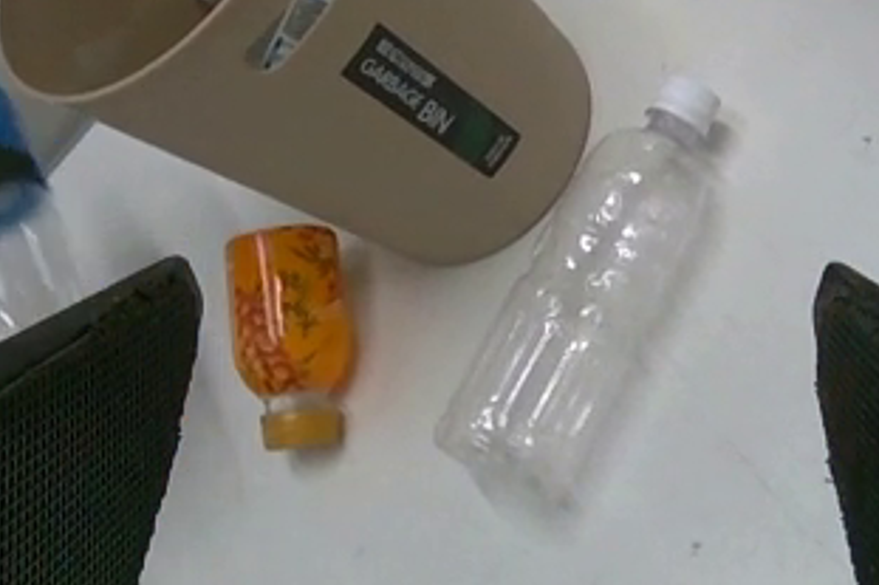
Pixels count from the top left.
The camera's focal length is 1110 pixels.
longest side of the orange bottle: 12.0 cm
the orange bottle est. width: 6.4 cm
